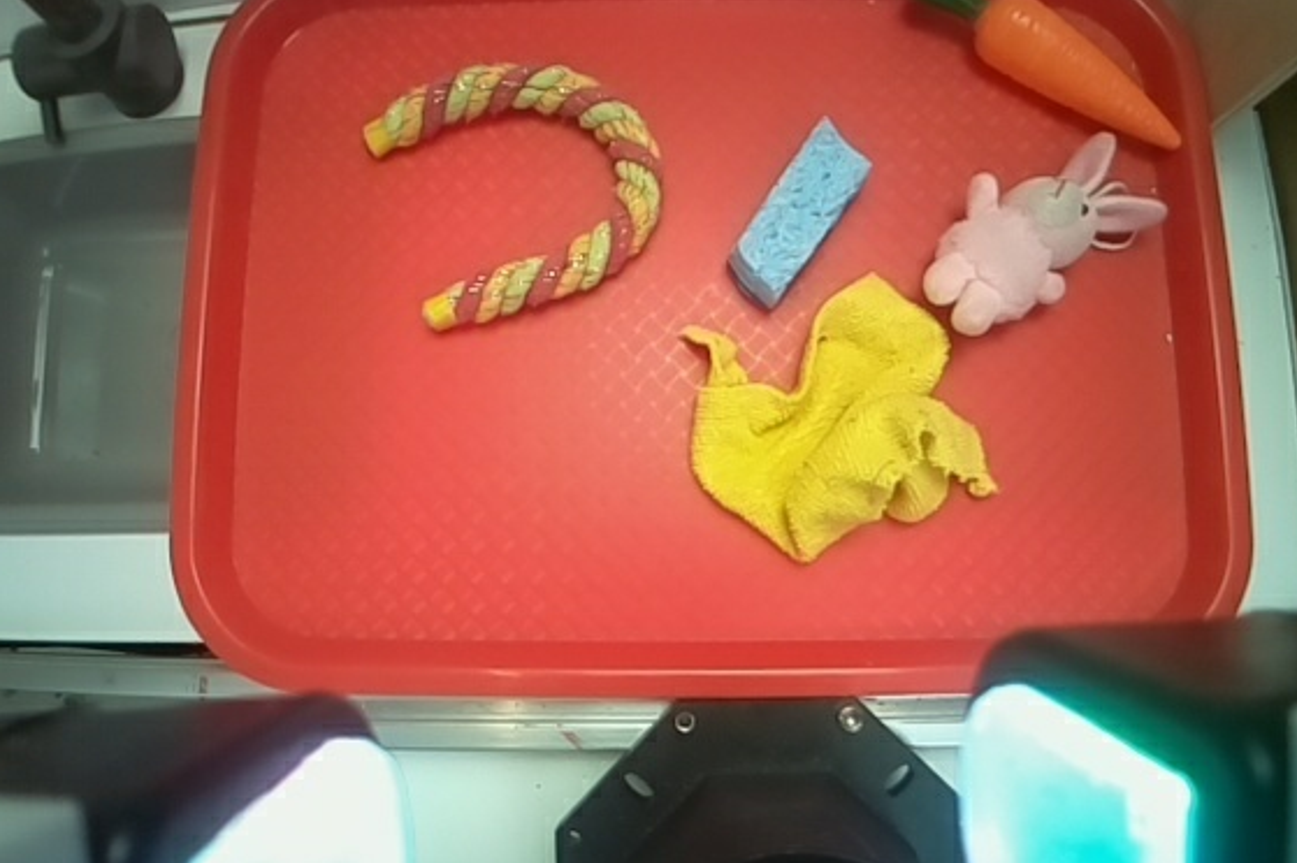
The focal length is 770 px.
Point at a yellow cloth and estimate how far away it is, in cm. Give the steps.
Position in the image: (843, 425)
Edge pixels: (692, 463), (935, 384)
Size in the image = sqrt((935 - 692)^2 + (463 - 384)^2) = 256 px
Physical size ≈ 9.2 cm
Depth = focal length * physical size / size in the image = 770 * 9.2 / 256 = 27.7 cm
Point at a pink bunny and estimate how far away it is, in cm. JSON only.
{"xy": [1026, 244], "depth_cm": 26.9}
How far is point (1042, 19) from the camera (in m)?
0.28
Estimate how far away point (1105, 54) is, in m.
0.31
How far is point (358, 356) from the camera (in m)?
0.29
